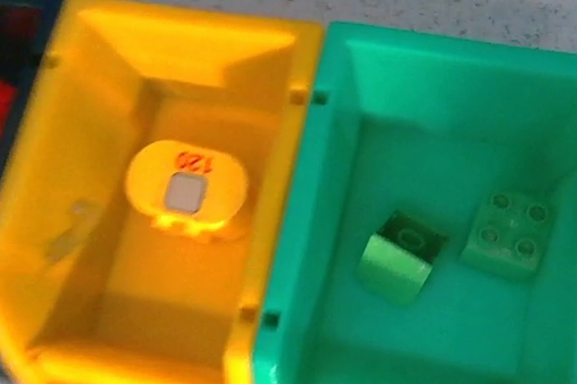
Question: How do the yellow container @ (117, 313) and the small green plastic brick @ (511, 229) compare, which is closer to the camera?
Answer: small green plastic brick

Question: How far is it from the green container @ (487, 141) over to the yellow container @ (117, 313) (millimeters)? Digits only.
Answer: 213

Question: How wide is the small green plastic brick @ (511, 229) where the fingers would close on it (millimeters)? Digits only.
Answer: 33

